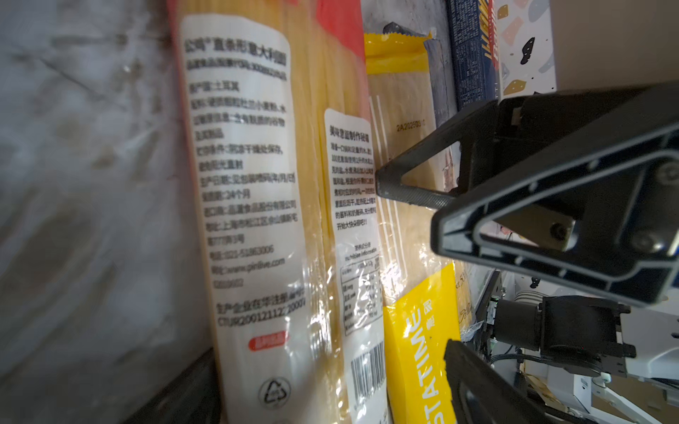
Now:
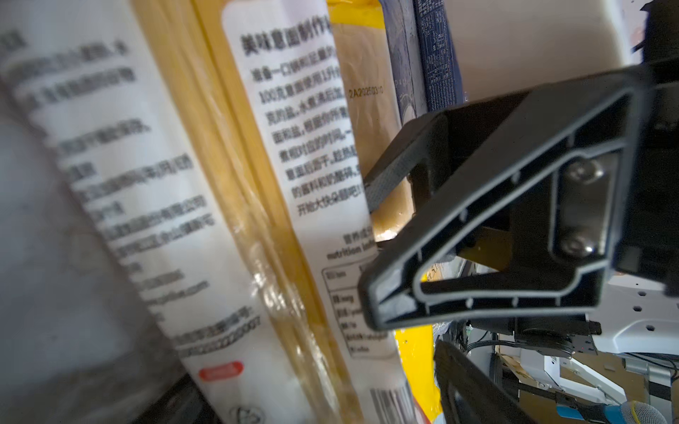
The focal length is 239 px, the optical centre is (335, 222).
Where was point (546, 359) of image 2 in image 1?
[576, 383]
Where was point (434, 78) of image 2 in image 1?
[466, 100]
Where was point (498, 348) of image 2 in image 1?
[523, 367]
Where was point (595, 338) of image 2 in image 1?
[628, 361]
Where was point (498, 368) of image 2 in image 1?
[523, 388]
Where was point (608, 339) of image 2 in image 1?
[643, 362]
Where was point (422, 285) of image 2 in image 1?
moved
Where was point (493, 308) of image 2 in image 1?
moved
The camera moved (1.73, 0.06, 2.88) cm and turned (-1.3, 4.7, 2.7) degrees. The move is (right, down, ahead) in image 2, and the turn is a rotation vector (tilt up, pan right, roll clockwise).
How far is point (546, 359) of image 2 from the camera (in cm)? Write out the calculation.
Match in image 1: (576, 383)
Lens distortion: small, but non-square pixels can throw off triangulation
Estimated depth ≈ 59.7 cm
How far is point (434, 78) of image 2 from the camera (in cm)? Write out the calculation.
Match in image 1: (466, 100)
Lens distortion: small, but non-square pixels can throw off triangulation
Estimated depth ≈ 27.7 cm
